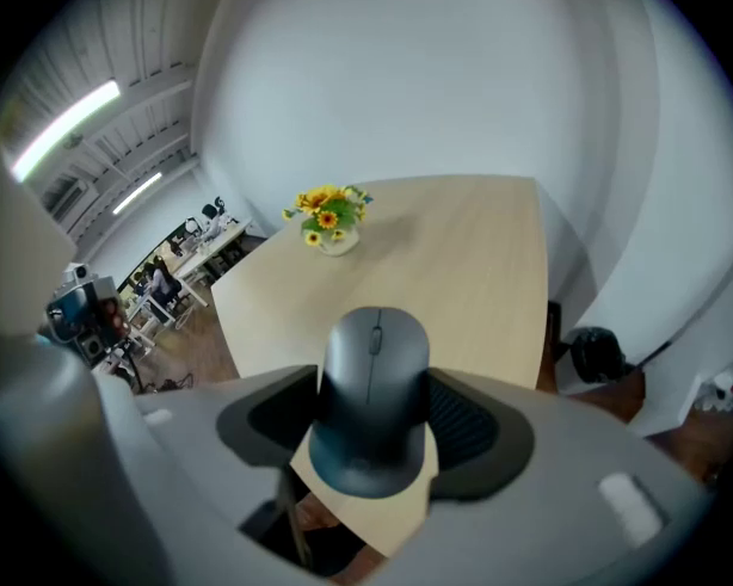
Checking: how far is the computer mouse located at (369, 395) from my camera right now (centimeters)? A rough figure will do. I'd say 8 cm.
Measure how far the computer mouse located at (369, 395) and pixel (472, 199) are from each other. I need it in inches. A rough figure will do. The distance is about 23 in.
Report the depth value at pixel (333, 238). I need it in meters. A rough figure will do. Roughly 0.39 m from the viewpoint.
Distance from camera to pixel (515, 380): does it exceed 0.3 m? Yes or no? No.
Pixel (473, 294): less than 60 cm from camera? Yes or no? Yes.
